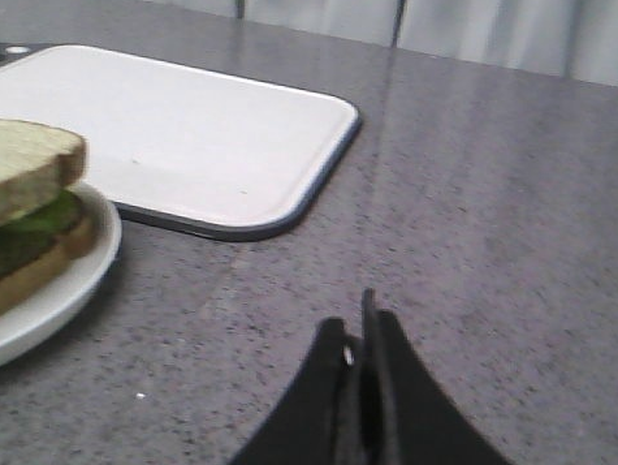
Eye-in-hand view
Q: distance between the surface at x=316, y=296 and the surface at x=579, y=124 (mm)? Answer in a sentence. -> The vector from the surface at x=316, y=296 to the surface at x=579, y=124 has a length of 384 millimetres.
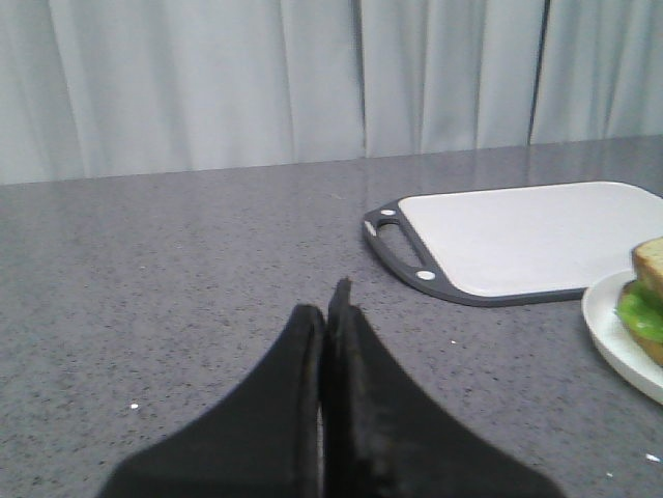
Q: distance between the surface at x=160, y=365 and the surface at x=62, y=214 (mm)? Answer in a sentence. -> The vector from the surface at x=160, y=365 to the surface at x=62, y=214 has a length of 376 millimetres.
